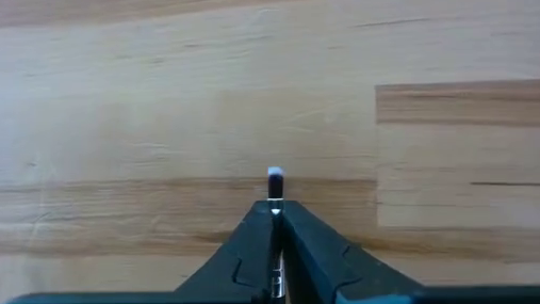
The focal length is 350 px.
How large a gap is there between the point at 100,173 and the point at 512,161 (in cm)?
13.3

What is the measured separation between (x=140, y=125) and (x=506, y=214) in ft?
0.395

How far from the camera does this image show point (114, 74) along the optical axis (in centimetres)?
11.8

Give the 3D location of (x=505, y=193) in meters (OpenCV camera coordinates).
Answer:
(0.071, 0.013, 0.109)

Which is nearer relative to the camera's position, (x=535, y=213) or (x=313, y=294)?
(x=313, y=294)

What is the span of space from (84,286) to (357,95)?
0.378ft

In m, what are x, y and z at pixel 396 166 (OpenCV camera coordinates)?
(0.040, 0.005, 0.111)

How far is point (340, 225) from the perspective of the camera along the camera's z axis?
0.112 meters

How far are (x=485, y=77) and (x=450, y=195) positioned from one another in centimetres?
3.7

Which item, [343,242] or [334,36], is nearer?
[343,242]

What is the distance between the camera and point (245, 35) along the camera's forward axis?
0.114m

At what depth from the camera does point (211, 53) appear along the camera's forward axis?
115 millimetres

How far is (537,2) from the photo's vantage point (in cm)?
10.8

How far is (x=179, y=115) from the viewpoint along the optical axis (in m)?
0.116

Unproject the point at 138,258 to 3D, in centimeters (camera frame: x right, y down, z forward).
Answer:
(-4.6, 3.7, 11.8)

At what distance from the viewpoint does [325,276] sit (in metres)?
0.066

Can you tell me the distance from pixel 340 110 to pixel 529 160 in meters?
0.058

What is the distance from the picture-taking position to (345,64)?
0.112 m

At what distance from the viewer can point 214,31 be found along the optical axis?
115 mm

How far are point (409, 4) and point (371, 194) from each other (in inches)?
2.37
